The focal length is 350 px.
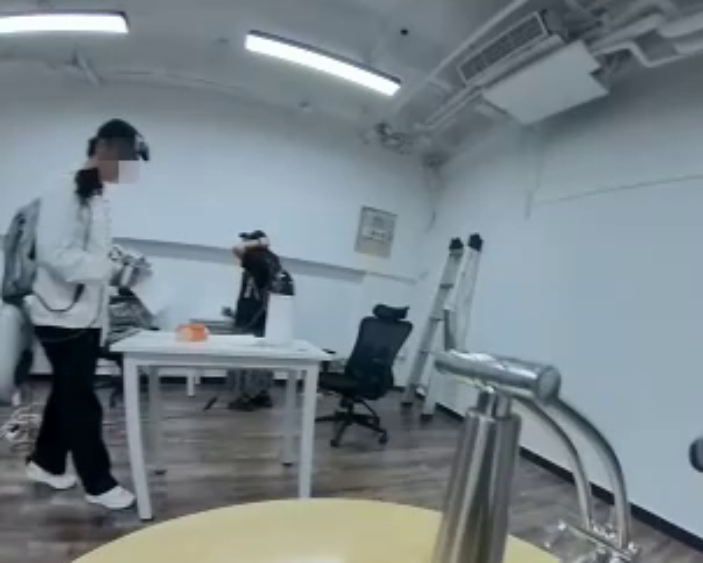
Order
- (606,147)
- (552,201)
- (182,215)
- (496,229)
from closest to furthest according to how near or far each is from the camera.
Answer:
(606,147) → (552,201) → (496,229) → (182,215)

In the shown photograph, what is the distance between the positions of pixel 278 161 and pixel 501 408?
14.319ft

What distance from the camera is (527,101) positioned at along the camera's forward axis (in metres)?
2.575

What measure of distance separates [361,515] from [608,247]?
2.407 metres

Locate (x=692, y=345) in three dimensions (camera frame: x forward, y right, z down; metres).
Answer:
(1.307, 1.802, 0.216)

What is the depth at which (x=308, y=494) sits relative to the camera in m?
1.571

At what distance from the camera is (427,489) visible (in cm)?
176.4

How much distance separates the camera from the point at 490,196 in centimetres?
346.0

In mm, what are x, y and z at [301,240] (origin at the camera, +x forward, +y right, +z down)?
(4185, -554, -453)

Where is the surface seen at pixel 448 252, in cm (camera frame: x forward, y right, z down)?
(399.3, 106.3, -35.9)

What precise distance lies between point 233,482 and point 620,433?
233.9cm

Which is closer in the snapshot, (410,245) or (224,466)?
(224,466)

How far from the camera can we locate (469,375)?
0.114 metres

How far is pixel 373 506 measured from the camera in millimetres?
432

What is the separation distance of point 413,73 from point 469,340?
2610 millimetres

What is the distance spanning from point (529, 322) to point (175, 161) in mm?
3849

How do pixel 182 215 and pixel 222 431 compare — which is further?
pixel 182 215

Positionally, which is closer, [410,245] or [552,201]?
[552,201]

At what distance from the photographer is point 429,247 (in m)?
4.426

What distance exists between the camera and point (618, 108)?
2.174m

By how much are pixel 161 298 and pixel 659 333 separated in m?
4.388

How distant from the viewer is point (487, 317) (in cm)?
309.1

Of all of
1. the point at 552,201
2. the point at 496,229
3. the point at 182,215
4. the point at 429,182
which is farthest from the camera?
the point at 429,182
